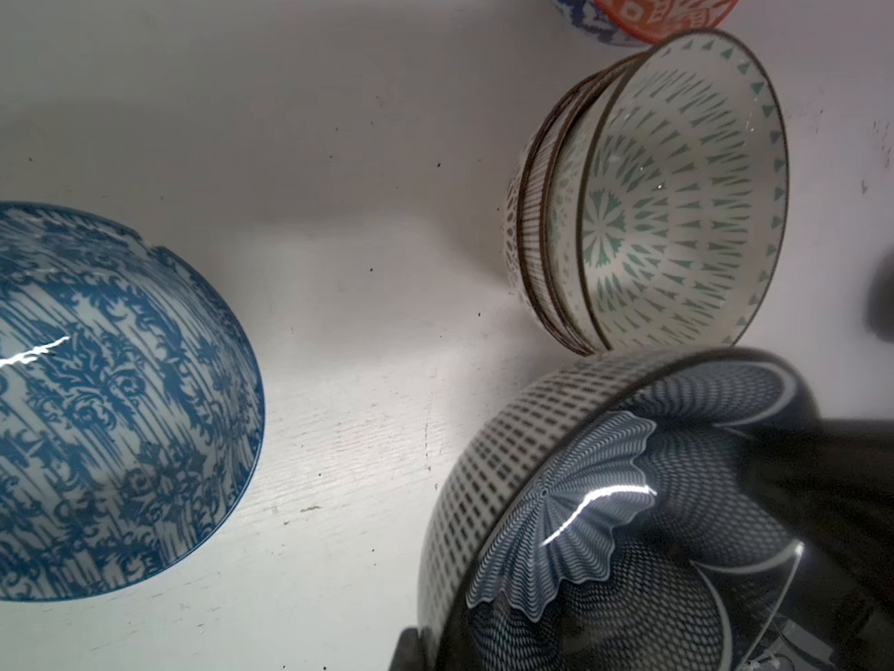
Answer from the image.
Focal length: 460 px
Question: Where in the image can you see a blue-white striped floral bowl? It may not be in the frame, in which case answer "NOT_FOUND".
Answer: (24, 404)

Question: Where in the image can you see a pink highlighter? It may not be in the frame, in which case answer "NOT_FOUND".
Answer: NOT_FOUND

